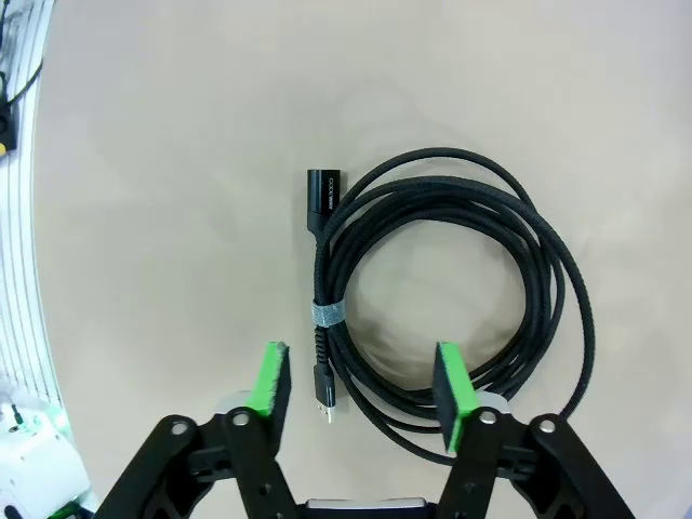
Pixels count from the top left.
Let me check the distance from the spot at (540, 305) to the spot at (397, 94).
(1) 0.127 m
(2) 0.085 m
(1) 0.127 m

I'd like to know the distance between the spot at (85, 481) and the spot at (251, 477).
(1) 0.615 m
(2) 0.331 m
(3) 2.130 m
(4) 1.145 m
(1) 0.615 m

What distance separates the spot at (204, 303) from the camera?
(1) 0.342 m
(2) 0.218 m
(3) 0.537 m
(2) 0.218 m

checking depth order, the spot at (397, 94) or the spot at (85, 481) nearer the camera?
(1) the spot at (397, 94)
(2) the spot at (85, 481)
(1) the spot at (397, 94)

